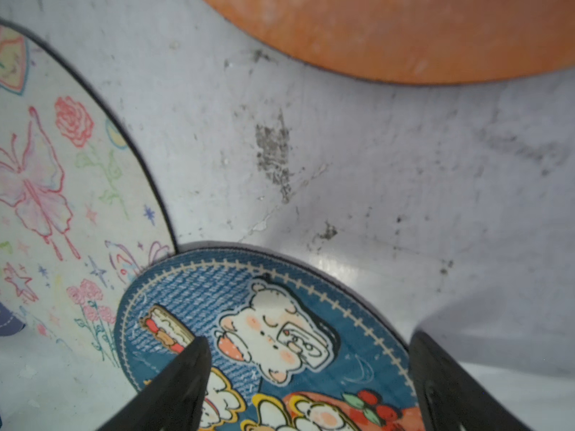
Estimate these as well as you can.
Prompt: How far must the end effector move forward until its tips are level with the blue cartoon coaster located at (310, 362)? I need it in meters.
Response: 0.009

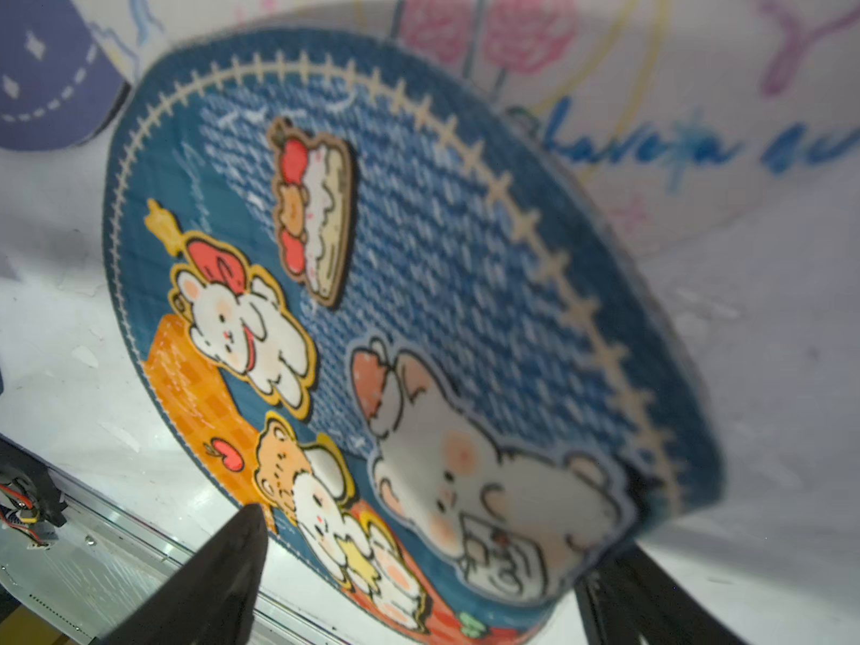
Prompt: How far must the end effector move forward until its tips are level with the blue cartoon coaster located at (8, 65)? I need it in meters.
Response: 0.053

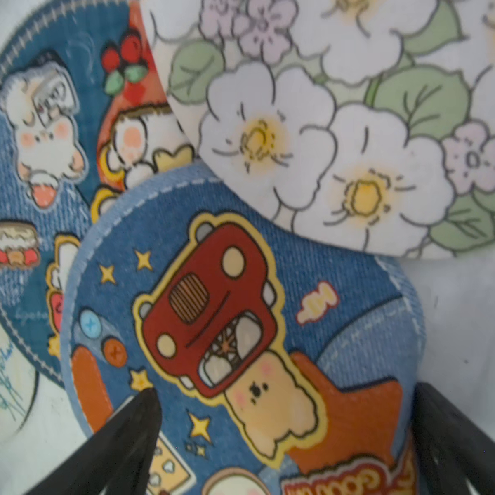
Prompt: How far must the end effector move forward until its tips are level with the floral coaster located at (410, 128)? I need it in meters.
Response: 0.028

